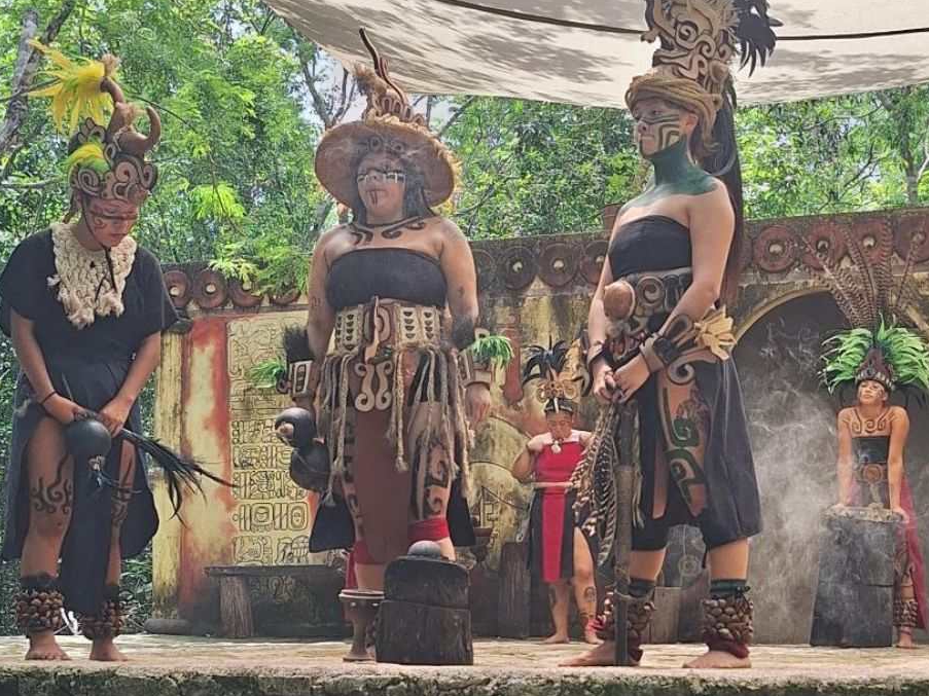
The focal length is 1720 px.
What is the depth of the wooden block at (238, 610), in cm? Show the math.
Endpoints: (234, 575), (237, 638)
Real size ≈ 38.8 cm
Apparent size = sqrt((237 - 234)^2 + (638 - 575)^2) = 63 px
Distance = focal length * real size / apparent size = 1720 * 38.8 / 63 = 1059.3 cm
